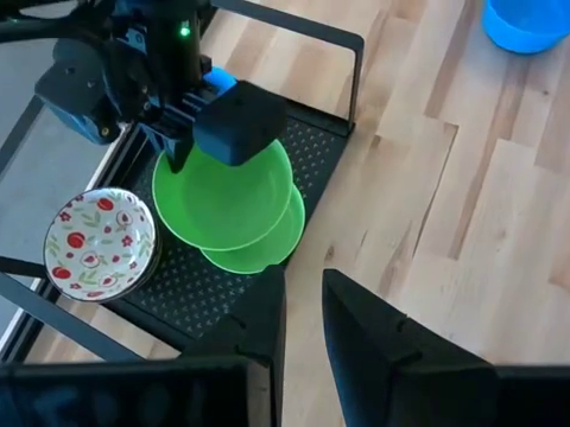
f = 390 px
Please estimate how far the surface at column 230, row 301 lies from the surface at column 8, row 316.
130.8 cm
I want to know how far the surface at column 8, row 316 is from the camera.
131.3 cm
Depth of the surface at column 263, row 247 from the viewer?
39.8 cm
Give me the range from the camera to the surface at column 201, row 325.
41.8 cm
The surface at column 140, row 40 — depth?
23.3 cm
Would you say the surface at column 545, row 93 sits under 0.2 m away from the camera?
No
